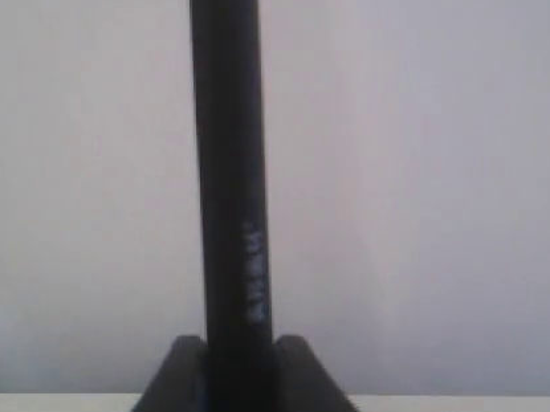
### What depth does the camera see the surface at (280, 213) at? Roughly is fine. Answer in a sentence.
The surface at (280, 213) appears at a camera distance of 61 cm.

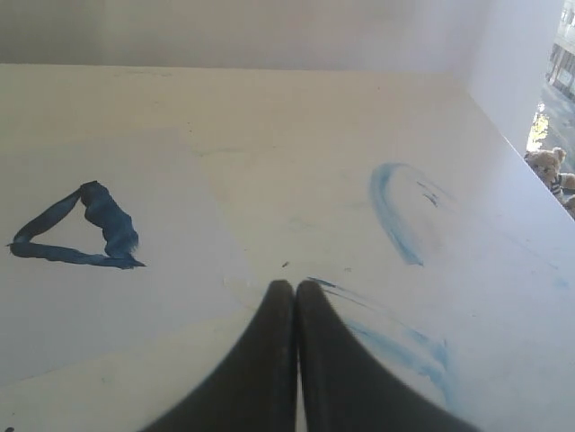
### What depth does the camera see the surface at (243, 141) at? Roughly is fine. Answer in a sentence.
The surface at (243, 141) appears at a camera distance of 52 cm.

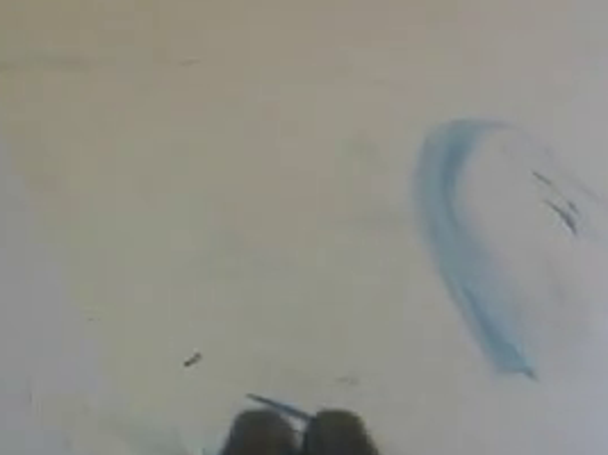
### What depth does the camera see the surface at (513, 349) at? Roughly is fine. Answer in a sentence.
The surface at (513, 349) appears at a camera distance of 38 cm.

